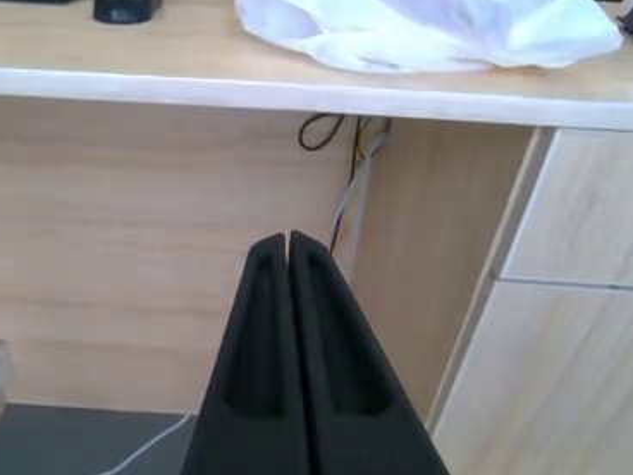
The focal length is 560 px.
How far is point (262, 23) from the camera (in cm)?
40.0
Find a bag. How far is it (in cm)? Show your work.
Position in the image: (420, 16)
Opposite edges: (238, 13), (604, 13)
Size in pixels = 604 - 238 = 366 px
Physical size ≈ 24.6 cm
Depth = focal length * physical size / size in pixels = 560 * 24.6 / 366 = 37.6 cm
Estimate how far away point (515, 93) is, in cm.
37.2
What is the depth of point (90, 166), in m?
0.976
